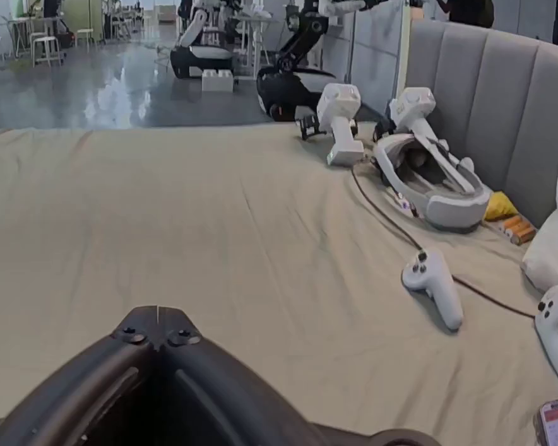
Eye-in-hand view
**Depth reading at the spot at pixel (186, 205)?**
0.621 meters

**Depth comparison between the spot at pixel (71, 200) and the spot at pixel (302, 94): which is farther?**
the spot at pixel (302, 94)

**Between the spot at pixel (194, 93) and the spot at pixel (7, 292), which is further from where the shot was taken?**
the spot at pixel (194, 93)

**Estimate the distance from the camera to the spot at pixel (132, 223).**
0.549 meters

